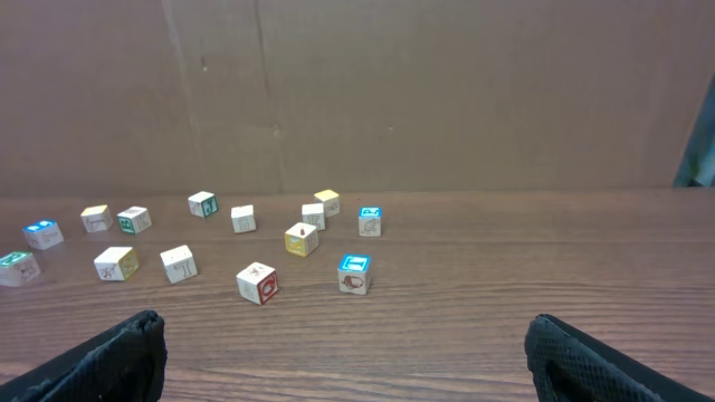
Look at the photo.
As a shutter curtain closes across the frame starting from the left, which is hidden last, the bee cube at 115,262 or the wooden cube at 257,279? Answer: the wooden cube
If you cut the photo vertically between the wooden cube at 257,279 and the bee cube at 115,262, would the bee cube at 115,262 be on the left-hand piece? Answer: yes
